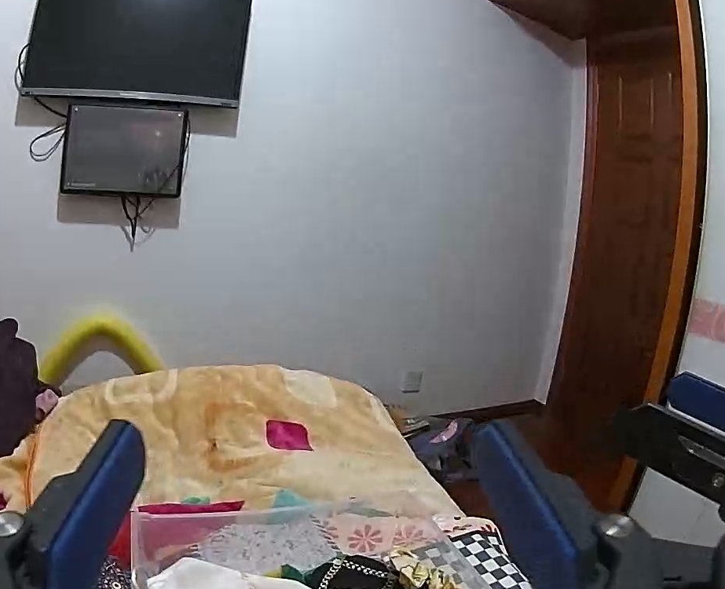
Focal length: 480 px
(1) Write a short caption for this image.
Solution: Gripper facing a clothes bin in a bedroom
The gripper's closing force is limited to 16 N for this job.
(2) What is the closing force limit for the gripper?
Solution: 16 N
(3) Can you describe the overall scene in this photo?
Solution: This is a bedroom with pale walls, a dark wooden door on the right and two dark screens mounted on the wall. A bed with a patterned blanket fills the lower part of the view, and a clear bin with assorted cloth items sits in front. Parts of a gripper show at the bottom left and right.
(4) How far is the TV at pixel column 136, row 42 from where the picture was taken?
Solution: Somewhere near 4.1ft.
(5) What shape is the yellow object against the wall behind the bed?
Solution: It is curved into an arch.
